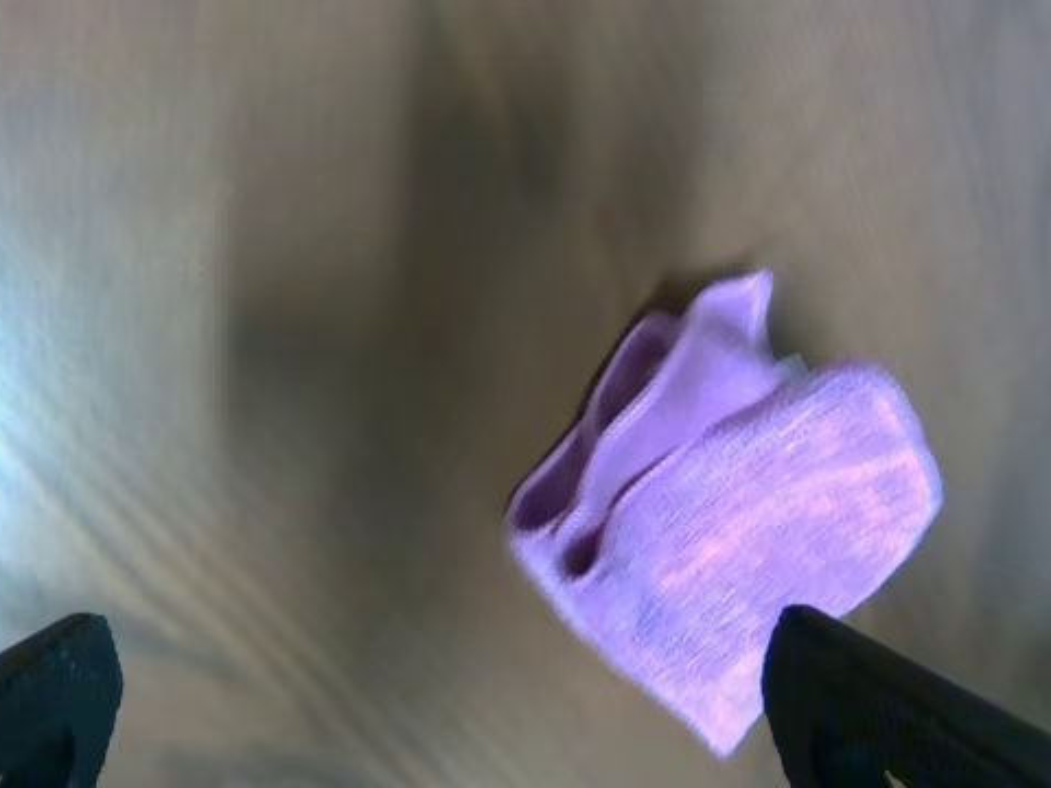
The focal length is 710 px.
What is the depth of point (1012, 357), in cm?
37.7
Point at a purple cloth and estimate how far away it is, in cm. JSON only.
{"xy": [725, 502], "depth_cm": 24.3}
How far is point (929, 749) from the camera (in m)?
0.061
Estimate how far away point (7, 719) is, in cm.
7.7
